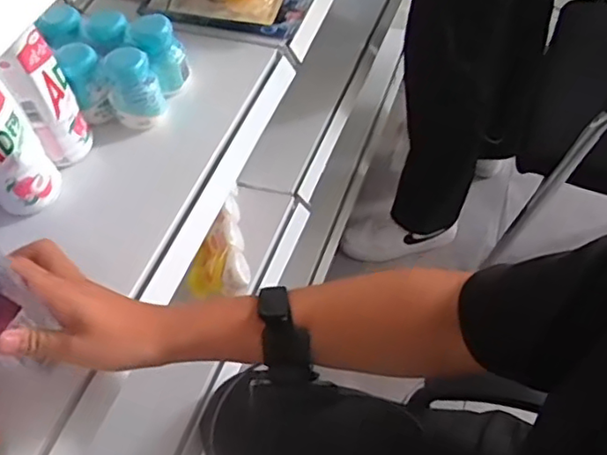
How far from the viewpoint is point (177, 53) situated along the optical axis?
0.673 meters

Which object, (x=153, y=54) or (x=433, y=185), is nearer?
(x=153, y=54)

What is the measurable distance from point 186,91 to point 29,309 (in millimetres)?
342

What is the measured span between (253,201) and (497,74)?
52.4 cm

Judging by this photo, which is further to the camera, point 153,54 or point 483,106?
point 483,106

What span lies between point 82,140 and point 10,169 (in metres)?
0.098

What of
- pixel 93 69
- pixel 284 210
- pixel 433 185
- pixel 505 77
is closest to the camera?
pixel 93 69

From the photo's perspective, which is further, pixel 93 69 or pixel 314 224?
pixel 314 224

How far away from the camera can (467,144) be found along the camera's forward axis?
1234 millimetres

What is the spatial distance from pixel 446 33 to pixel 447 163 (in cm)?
28.8

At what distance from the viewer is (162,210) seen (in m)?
0.683

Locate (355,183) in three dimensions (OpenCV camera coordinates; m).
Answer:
(0.124, -0.104, 1.449)

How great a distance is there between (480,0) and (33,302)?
86.7 cm

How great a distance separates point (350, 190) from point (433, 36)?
0.446 m

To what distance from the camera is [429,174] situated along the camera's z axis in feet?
4.196

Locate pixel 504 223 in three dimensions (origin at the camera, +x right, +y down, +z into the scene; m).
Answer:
(0.523, -0.011, 1.582)

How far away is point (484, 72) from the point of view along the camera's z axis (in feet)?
3.697

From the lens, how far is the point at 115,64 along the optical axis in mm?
633

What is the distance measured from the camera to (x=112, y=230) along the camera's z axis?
65.8 cm

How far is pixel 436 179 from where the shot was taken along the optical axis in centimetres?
128.6

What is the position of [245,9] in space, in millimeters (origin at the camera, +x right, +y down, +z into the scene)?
(-71, -266, 748)

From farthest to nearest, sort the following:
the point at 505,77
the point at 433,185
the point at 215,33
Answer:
the point at 433,185, the point at 505,77, the point at 215,33

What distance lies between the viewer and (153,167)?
678mm
